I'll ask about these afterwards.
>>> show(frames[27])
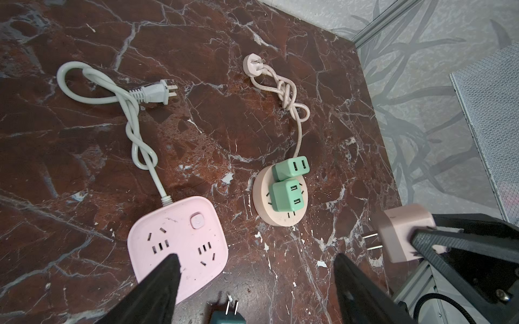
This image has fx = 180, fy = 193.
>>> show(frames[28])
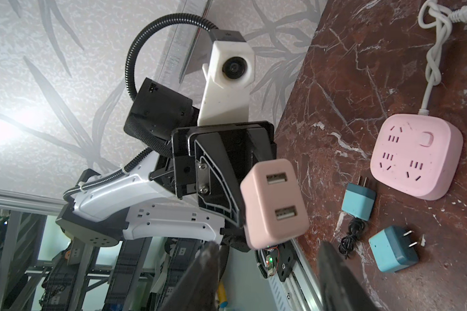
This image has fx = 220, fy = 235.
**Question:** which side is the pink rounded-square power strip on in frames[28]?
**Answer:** right

